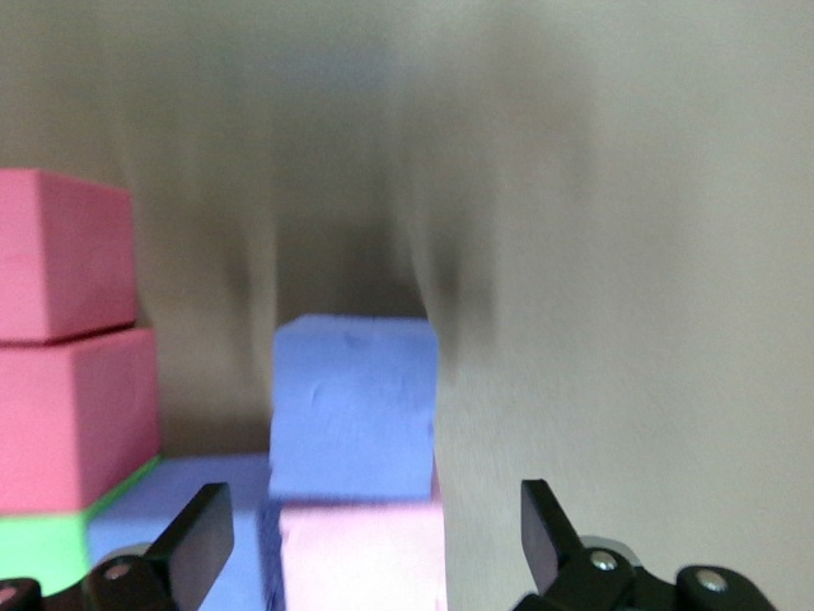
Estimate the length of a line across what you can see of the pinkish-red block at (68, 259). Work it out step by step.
Actual span ~ 5.9 cm
Edges: (68, 177), (68, 336)
Span in the image = 336 - 177 = 159 px
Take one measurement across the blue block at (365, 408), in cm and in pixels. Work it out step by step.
Actual span ~ 5.4 cm
Edges: (273, 406), (433, 410)
Span in the image = sqrt((433 - 273)**2 + (410 - 406)**2) = 160 px
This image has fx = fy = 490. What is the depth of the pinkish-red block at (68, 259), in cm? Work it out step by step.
Distance = focal length * actual span / span in the image = 490 * 5.9 / 159 = 18.2 cm
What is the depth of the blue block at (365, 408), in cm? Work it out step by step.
Distance = focal length * actual span / span in the image = 490 * 5.4 / 160 = 16.5 cm
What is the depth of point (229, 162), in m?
0.225
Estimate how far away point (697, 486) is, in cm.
24.2
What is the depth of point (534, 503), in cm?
13.2
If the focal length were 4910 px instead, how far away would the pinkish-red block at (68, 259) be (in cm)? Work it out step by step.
Distance = focal length * actual span / span in the image = 4910 * 5.9 / 159 = 182.2 cm
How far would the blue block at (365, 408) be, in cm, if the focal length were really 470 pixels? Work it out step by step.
Distance = focal length * actual span / span in the image = 470 * 5.4 / 160 = 15.9 cm
